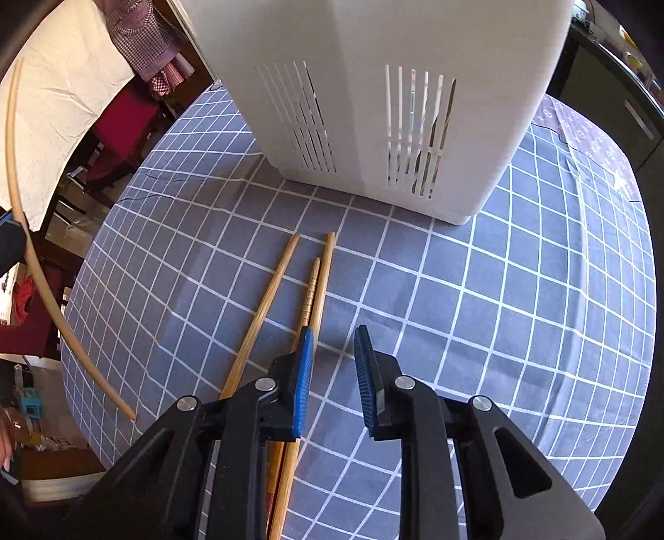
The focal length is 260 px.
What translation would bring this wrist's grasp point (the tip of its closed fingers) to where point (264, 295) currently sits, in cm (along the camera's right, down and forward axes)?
(-3.9, -2.4, 1.6)

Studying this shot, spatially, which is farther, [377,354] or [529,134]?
[529,134]

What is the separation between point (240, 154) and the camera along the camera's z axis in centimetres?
19.3

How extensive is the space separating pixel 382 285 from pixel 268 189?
0.342ft

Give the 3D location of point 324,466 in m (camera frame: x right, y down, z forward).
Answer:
(-0.003, 0.107, 0.113)

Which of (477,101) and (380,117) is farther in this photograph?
(380,117)

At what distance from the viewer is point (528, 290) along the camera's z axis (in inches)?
4.70

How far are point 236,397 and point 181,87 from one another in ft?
4.621

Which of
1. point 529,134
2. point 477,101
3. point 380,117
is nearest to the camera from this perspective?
point 477,101

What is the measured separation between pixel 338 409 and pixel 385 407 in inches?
2.31

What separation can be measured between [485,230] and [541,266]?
46 mm

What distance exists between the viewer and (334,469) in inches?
4.39

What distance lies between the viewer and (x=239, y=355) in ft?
0.447

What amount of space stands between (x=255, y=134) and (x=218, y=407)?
13.8cm

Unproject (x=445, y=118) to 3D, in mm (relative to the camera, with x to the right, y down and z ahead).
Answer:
(41, -55, 72)

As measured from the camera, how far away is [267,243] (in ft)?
0.523

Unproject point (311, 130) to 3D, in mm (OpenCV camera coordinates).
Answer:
(-9, -69, 110)

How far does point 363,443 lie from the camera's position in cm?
11.4

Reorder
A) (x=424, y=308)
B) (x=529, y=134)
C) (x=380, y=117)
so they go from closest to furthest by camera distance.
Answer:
(x=380, y=117) → (x=424, y=308) → (x=529, y=134)

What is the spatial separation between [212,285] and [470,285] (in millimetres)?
160

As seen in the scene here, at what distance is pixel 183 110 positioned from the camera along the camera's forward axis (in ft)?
3.293

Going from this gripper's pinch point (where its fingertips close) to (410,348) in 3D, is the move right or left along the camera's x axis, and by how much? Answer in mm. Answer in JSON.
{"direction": "right", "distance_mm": 41}

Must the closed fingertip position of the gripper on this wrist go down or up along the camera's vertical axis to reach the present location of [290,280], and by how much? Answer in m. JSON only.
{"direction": "up", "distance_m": 0.033}

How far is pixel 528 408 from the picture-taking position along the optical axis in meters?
0.099

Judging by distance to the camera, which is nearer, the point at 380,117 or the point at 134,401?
the point at 380,117

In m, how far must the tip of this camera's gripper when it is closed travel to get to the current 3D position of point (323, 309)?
0.021

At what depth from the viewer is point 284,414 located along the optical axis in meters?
0.071
